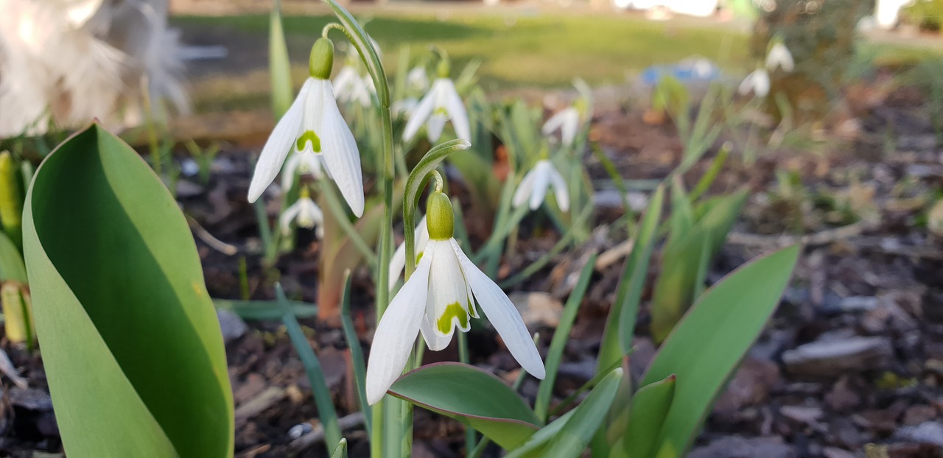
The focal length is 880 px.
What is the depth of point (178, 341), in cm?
16.5
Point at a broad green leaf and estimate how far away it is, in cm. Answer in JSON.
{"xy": [630, 287], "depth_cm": 21.4}
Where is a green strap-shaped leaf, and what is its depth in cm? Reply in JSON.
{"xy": [468, 400], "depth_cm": 15.4}
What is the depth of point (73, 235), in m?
0.161
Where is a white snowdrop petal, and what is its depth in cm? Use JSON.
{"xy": [398, 332], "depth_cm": 13.3}
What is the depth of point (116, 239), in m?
0.164
